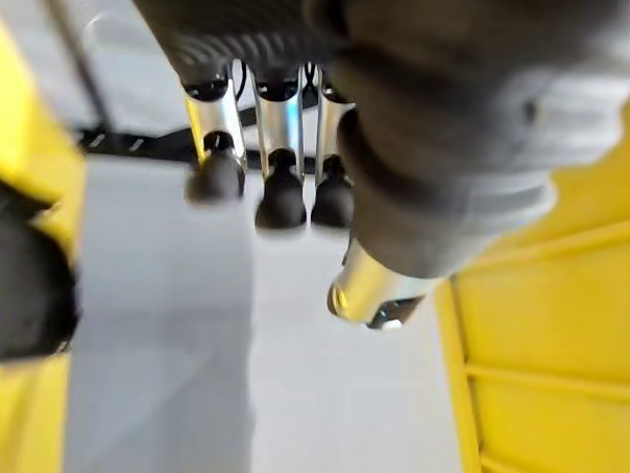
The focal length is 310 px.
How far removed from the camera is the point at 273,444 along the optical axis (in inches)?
27.34

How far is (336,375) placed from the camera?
798mm

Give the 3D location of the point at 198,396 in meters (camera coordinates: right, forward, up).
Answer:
(-0.245, 0.665, -0.338)

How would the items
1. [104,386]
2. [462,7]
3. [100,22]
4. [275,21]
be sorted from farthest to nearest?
[104,386] → [100,22] → [275,21] → [462,7]

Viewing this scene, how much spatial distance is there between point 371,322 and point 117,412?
71.3 centimetres

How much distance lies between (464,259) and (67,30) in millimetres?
384

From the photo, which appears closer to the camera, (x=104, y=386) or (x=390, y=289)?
(x=390, y=289)

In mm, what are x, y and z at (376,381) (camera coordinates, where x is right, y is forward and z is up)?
(166, 835, -393)

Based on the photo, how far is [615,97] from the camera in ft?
0.140

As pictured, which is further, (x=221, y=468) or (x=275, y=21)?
(x=221, y=468)

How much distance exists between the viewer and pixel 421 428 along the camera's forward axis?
2.779ft

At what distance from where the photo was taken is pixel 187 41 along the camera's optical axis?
7.2 cm

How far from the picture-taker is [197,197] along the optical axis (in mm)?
119

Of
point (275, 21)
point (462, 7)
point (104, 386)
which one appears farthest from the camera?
point (104, 386)

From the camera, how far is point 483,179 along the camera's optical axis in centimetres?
5.0

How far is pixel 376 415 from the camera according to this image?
805 millimetres

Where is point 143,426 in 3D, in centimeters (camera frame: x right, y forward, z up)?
(-33.2, 61.1, -36.8)

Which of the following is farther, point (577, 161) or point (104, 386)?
point (104, 386)

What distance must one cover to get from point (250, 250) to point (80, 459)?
511mm

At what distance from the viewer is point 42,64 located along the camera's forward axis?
319 mm

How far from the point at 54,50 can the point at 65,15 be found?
50 millimetres

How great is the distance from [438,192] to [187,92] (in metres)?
0.100
